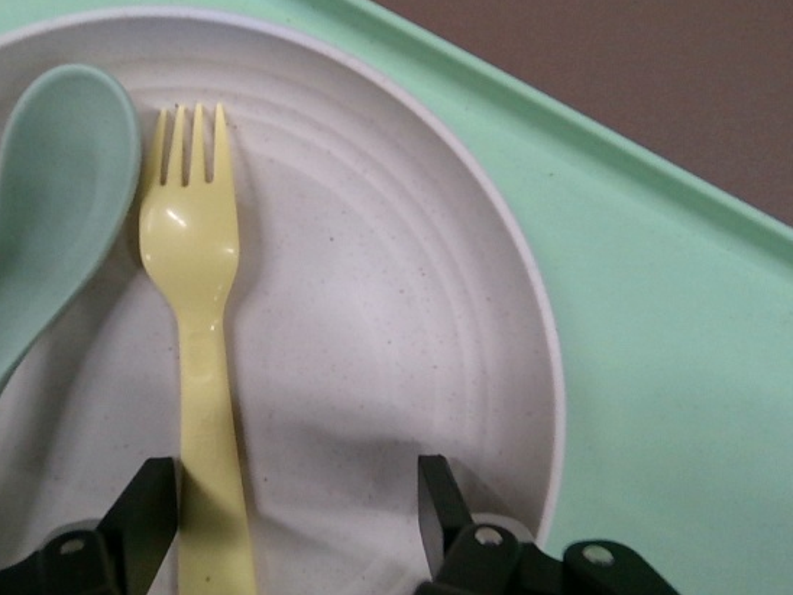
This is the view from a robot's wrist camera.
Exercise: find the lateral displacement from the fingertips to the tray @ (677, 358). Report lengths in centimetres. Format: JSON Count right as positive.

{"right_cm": 11.0}

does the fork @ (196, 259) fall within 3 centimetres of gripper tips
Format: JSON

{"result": false}

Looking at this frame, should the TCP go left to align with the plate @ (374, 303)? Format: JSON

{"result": false}

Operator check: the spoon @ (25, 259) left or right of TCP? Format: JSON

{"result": "left"}

